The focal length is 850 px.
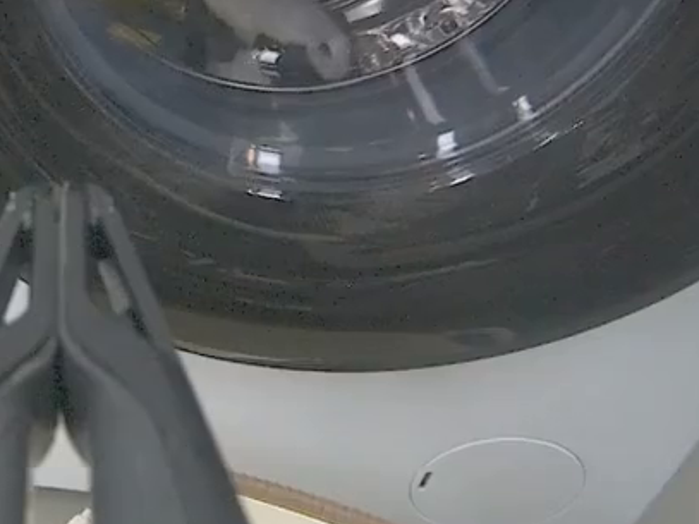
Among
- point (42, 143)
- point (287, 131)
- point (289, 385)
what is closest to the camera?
point (42, 143)

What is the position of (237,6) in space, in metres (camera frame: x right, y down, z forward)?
(-0.055, -0.133, 0.435)

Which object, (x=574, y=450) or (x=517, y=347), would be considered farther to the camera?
(x=574, y=450)

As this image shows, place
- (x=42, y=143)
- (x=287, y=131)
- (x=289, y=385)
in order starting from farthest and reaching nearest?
(x=289, y=385), (x=287, y=131), (x=42, y=143)

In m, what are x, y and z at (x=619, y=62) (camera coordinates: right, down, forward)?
(0.122, -0.094, 0.440)

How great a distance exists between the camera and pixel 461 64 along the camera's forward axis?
470 millimetres

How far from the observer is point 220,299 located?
459 mm

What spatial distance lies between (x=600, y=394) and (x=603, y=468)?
79 mm

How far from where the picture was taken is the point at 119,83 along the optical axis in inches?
17.01

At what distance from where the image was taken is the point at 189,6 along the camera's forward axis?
428 millimetres

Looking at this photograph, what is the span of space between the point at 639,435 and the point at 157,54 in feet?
1.348

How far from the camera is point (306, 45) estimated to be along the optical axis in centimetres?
45.6

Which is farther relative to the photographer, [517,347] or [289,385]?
[289,385]

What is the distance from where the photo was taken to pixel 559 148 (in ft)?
1.465

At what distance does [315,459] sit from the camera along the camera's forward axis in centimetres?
62.8

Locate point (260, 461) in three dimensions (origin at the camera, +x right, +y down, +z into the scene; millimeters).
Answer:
(-64, 141, 624)

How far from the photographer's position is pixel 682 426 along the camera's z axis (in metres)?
0.642

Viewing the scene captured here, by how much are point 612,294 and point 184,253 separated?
8.25 inches

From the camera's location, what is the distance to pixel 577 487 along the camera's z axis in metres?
0.678

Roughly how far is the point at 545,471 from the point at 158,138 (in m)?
0.372

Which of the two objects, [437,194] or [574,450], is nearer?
[437,194]

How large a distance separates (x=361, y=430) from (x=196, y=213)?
234 millimetres

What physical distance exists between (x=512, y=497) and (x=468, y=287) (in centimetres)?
26.8
